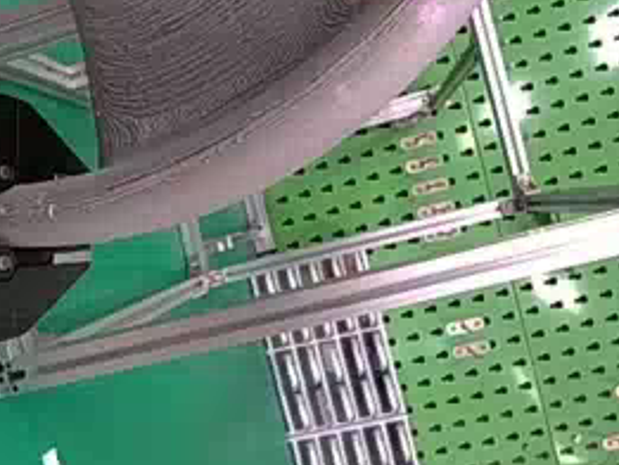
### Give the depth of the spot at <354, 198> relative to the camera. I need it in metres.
1.096 m.

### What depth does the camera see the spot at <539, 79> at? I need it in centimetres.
105.2 cm.

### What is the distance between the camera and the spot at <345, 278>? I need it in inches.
10.6 in.

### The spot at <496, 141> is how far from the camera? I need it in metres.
1.065 m.

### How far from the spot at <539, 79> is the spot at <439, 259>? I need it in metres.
0.947 m.

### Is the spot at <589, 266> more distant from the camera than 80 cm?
Yes.

